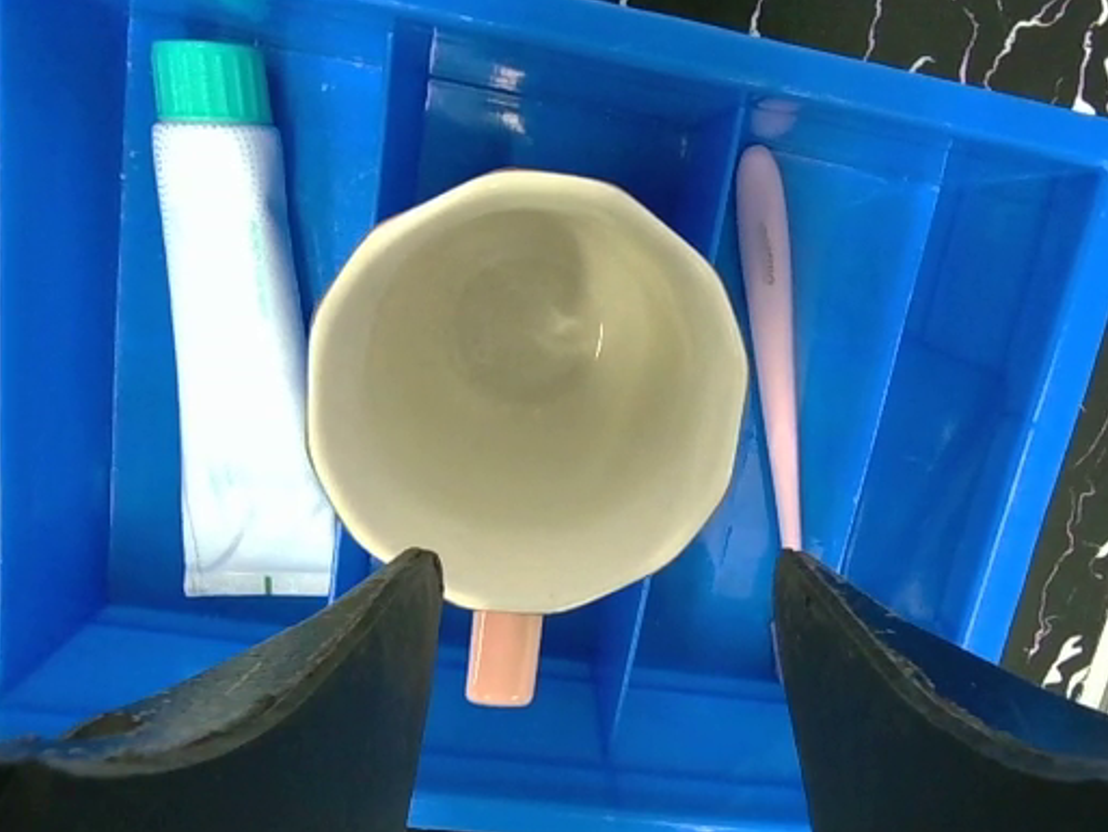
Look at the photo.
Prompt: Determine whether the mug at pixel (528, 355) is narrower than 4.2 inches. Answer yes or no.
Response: Yes

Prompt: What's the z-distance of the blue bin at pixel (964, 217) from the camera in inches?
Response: 9.7

